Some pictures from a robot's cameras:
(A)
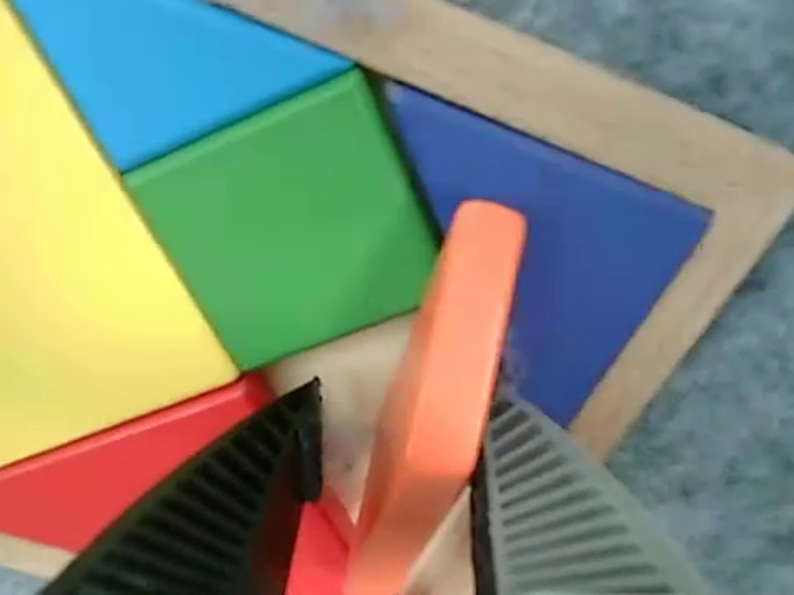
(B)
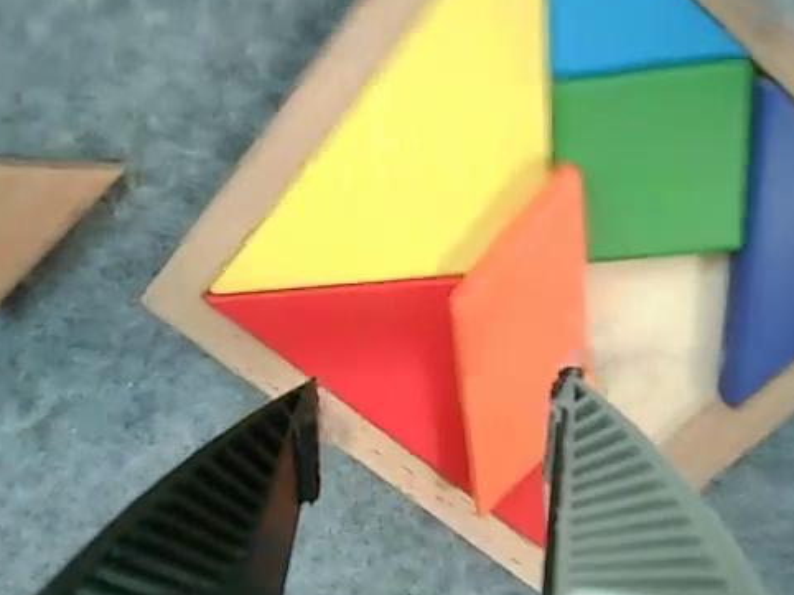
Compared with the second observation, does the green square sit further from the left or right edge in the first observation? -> right
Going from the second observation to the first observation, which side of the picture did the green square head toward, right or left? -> left
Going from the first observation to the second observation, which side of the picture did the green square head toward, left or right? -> right
